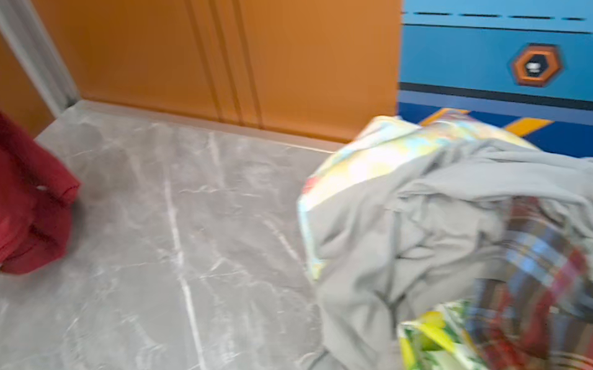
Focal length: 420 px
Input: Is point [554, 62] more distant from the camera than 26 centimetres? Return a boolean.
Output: true
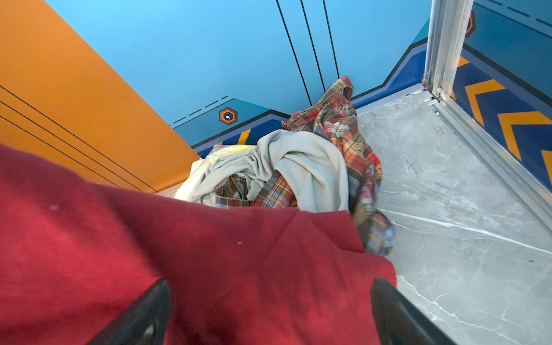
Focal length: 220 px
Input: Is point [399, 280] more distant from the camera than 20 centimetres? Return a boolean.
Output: true
